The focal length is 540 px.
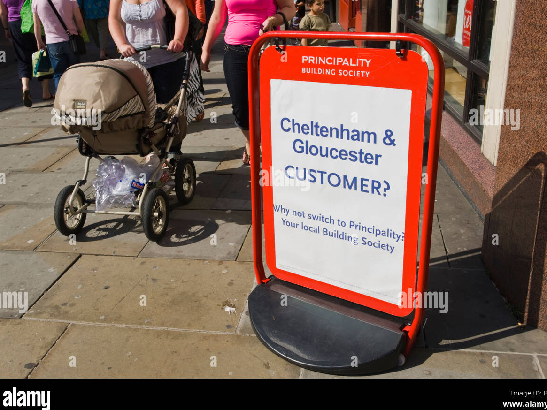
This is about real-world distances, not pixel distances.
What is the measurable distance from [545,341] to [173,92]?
377cm

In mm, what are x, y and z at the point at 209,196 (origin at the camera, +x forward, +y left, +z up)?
(5236, 616, 80)

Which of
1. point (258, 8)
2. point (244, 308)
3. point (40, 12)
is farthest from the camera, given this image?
point (40, 12)

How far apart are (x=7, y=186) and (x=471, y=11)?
206 inches

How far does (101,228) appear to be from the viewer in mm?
4713

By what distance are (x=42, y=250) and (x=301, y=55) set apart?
9.16 ft

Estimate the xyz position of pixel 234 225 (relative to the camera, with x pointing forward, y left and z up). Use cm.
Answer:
(466, 33, -18)

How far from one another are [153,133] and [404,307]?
246 centimetres

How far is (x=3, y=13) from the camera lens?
29.5 feet

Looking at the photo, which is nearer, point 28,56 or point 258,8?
point 258,8

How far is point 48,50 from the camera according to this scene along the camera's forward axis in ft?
26.0

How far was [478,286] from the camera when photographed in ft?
11.8

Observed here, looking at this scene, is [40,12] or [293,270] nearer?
[293,270]

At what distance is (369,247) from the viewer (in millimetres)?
2992

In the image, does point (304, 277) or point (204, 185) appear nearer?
point (304, 277)

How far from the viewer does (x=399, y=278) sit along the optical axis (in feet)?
9.63

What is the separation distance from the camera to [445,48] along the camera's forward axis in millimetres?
6274

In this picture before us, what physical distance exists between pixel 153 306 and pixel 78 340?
51cm

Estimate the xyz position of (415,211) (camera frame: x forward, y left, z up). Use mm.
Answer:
(2757, -729, -35)

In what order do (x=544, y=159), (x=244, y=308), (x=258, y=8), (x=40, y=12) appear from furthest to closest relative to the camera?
(x=40, y=12), (x=258, y=8), (x=244, y=308), (x=544, y=159)

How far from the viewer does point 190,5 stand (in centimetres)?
754

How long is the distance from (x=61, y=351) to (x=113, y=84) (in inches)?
72.3

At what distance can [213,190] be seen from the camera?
17.6 feet
